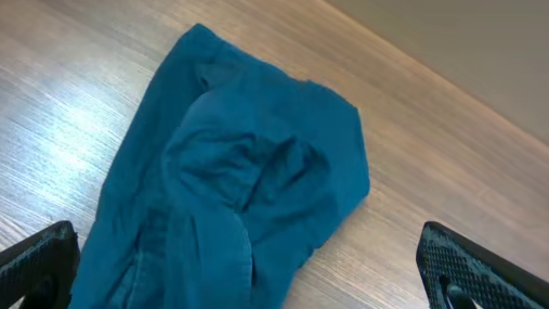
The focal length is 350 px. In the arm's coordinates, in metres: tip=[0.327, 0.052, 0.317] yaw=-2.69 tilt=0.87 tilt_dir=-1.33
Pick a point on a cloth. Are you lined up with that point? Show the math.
Cloth: pixel (236, 183)
Spot straight below the gripper: (176, 252)
Error right in the image ≈ 0.062 m
Error up in the image ≈ 0.075 m
Image right, in the arm's axes = (cos(yaw), sin(yaw)) = (cos(-2.69), sin(-2.69)) = (-0.900, -0.436)
Image up, in the arm's axes = (-sin(yaw), cos(yaw)) = (0.436, -0.900)
Move = error right · image right + error up · image up = 0.062 · (-0.900, -0.436) + 0.075 · (0.436, -0.900) = (-0.023, -0.095) m
Target = tip + move = (0.327, 0.052) + (-0.023, -0.095) = (0.304, -0.043) m
Length of the move = √((-0.023)² + (-0.095)²) = 0.098 m
Lined up (within 0.02 m)? 0.098 ≥ 0.02, so no
